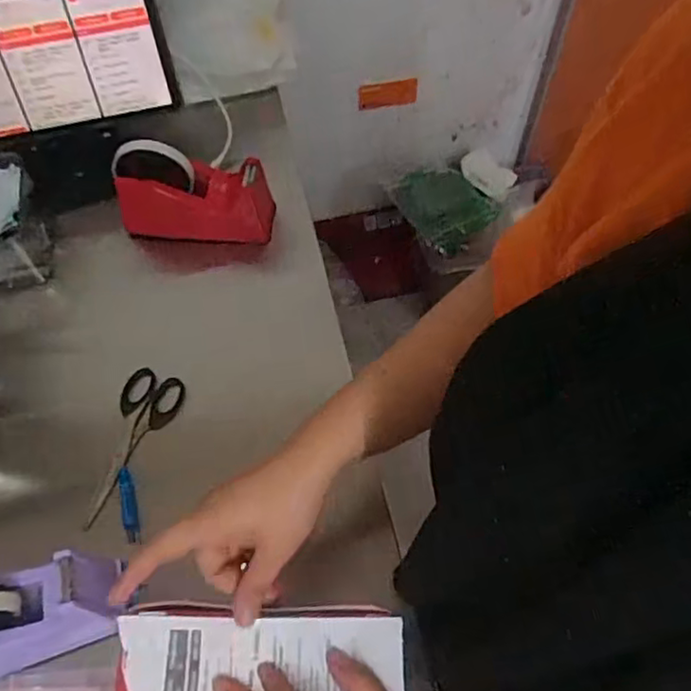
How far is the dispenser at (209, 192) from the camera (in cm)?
66.1
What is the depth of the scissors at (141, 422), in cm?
59.2
